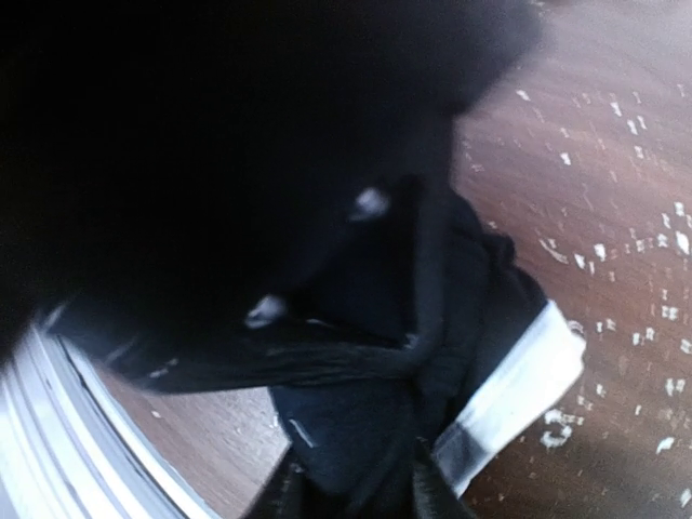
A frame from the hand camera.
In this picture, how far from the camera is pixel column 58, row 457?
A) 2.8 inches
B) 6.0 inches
B) 6.0 inches
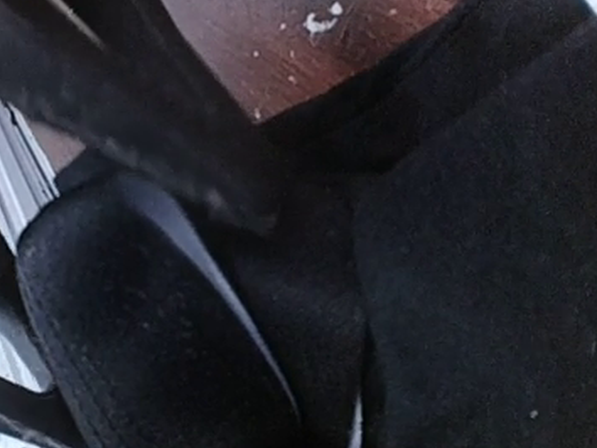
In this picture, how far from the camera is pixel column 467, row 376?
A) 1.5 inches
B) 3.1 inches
B) 3.1 inches
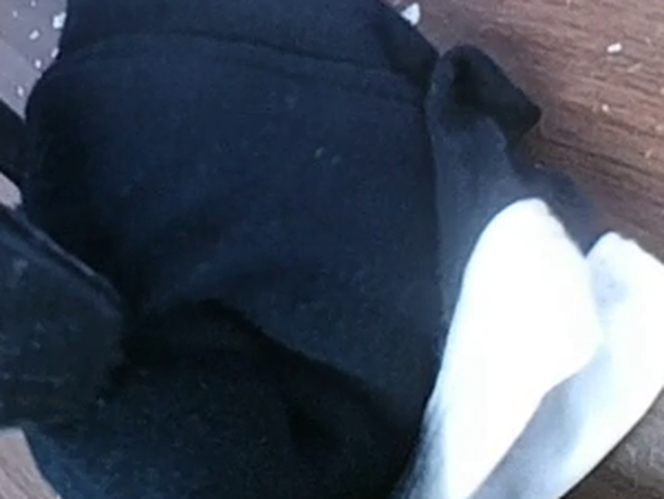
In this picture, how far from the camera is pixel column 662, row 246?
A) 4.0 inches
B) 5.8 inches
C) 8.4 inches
A) 4.0 inches
